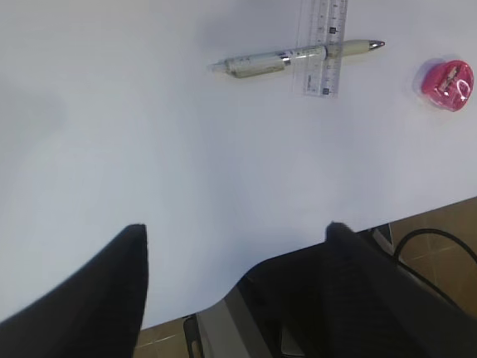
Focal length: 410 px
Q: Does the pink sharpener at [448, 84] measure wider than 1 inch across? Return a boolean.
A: true
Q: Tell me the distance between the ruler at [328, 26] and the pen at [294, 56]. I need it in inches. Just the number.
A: 1.6
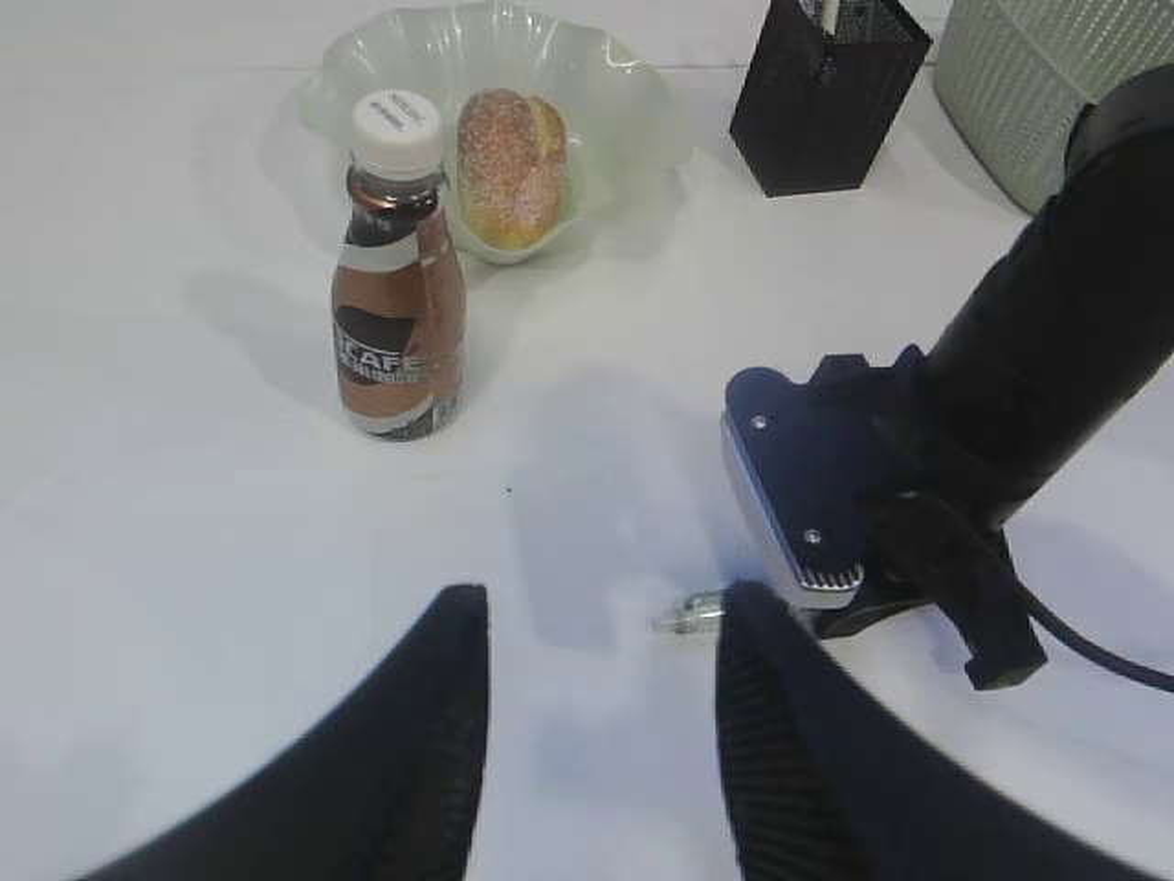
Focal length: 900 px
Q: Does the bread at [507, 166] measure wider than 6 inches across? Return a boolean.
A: false
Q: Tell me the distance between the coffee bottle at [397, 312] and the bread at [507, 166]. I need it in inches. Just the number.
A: 6.0
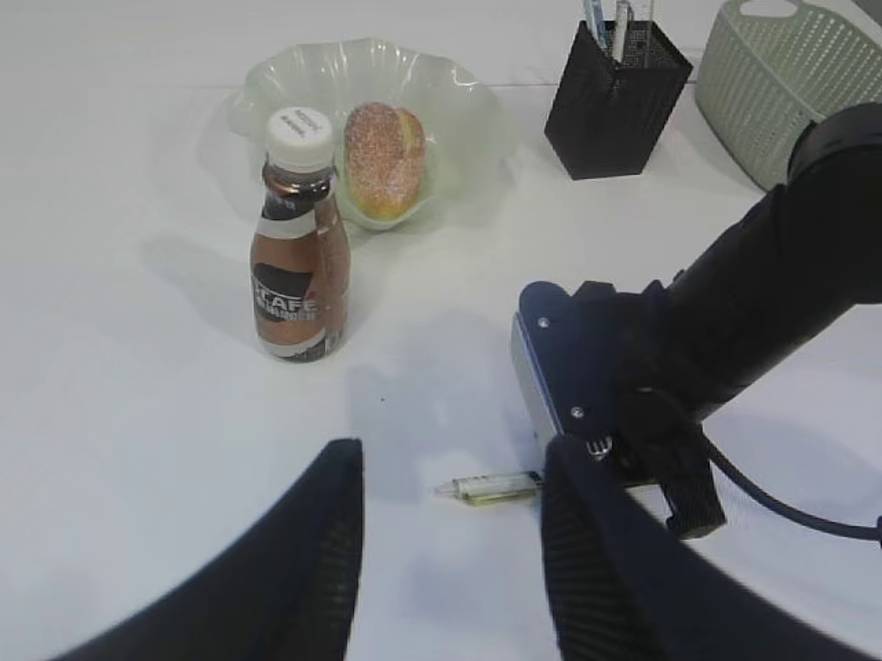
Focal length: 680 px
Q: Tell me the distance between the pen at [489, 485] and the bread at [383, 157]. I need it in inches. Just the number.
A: 9.6
